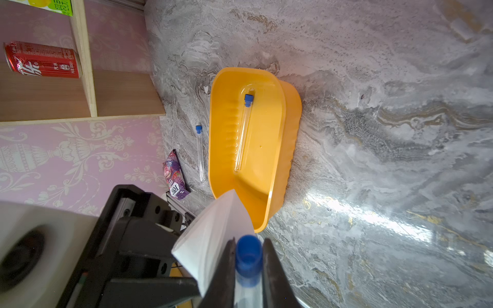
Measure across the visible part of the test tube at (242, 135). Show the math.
True size ≈ 15.9 cm
Edge pixels: (237, 171), (249, 94)
Size in pixels = √((249 - 237)² + (171 - 94)²) = 78 px
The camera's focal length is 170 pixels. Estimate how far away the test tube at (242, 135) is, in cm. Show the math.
Depth = focal length × true size / size in pixels = 170 × 15.9 / 78 = 34.7 cm
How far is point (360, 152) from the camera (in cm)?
21.6
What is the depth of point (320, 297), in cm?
29.7
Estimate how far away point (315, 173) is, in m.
0.26
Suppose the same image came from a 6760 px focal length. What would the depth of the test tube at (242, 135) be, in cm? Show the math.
Depth = focal length × true size / size in pixels = 6760 × 15.9 / 78 = 1378.0 cm
